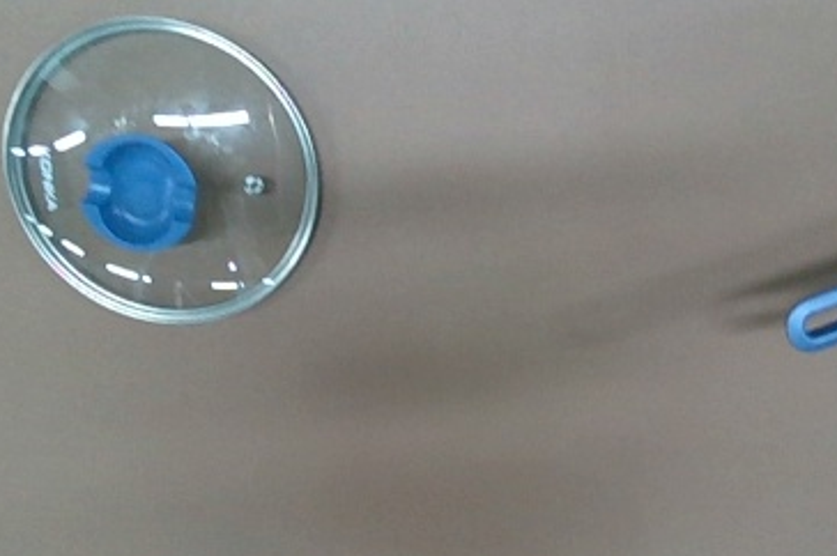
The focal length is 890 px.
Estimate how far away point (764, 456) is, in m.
0.587
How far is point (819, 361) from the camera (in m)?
0.565
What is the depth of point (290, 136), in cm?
49.5
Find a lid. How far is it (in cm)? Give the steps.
Location: (162, 157)
Edges: (46, 54), (277, 285)
Size in pixels = √((277 - 46)² + (285 - 54)²) = 327 px
Real size ≈ 17.1 cm
Distance from the camera = focal length × real size / size in pixels = 890 × 17.1 / 327 = 46.5 cm
